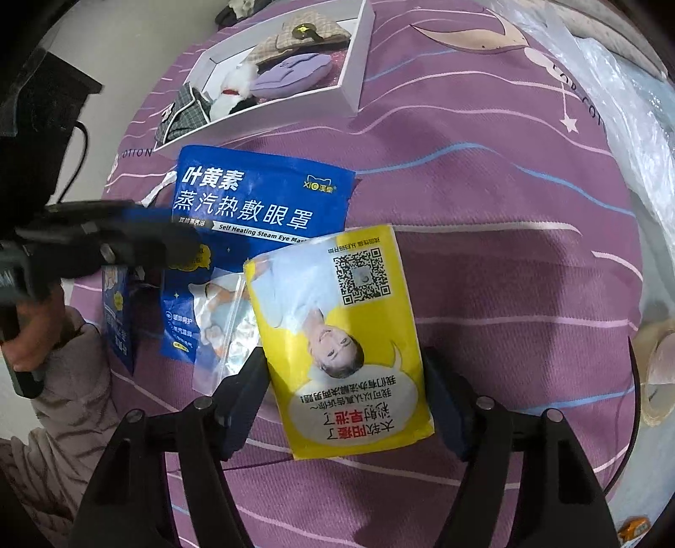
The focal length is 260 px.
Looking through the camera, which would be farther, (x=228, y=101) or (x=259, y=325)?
(x=228, y=101)

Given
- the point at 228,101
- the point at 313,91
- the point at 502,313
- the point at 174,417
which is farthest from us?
the point at 228,101

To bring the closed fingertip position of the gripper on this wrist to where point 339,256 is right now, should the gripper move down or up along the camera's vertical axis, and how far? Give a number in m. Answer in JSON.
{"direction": "up", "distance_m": 0.048}

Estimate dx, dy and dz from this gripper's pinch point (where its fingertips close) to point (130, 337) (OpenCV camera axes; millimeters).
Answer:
(-172, 7, 23)

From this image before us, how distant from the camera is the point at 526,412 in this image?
79 mm

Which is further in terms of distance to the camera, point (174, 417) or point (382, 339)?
point (382, 339)

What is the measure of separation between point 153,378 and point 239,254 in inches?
4.89

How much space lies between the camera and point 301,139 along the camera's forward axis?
16.0 centimetres

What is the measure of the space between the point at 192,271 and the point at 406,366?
116mm

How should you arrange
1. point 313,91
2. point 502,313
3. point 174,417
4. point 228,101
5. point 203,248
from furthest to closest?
point 228,101
point 313,91
point 203,248
point 502,313
point 174,417

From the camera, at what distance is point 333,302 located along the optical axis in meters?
0.103

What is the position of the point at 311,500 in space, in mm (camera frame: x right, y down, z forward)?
(-16, 113, 98)

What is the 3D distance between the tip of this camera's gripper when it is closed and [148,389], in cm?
15.8

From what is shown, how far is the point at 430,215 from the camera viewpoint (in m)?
0.106

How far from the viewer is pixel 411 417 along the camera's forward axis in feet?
0.313

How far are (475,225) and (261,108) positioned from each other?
0.187 metres

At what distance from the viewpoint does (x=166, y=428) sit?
0.198ft

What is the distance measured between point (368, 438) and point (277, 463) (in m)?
0.057

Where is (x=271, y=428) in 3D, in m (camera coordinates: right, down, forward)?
(-0.038, 0.077, 0.118)

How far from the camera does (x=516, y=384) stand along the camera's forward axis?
8.3 cm

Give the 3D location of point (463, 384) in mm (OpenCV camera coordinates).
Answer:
(43, 37, 82)

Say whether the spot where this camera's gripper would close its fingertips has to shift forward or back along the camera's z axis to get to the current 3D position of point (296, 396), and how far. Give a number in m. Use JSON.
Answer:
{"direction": "back", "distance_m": 0.030}

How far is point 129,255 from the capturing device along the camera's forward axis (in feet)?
0.239

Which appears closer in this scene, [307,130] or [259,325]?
[259,325]

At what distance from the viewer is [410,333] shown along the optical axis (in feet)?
0.329

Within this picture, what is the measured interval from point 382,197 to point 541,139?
108 millimetres
